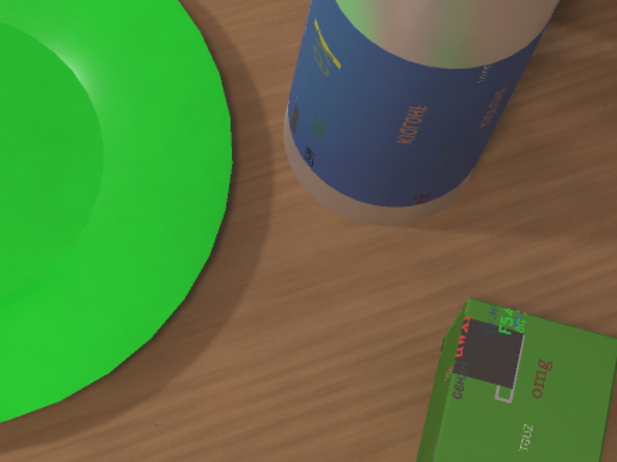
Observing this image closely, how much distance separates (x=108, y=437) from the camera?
1.449 feet

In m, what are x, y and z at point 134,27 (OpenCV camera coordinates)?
(-0.056, -0.066, 0.484)

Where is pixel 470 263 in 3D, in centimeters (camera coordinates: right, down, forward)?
(5.2, 1.0, 47.8)

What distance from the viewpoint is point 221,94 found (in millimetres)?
475

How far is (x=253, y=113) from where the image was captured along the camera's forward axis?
490mm

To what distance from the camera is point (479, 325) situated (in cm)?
42.9

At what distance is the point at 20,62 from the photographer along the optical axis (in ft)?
1.584

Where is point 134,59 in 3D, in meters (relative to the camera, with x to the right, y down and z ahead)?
(-0.056, -0.055, 0.481)

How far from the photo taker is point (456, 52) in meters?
0.379

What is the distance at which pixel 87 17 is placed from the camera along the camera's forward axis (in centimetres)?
48.5

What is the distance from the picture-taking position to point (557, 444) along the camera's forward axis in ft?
1.370

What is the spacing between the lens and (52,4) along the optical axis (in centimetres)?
48.7
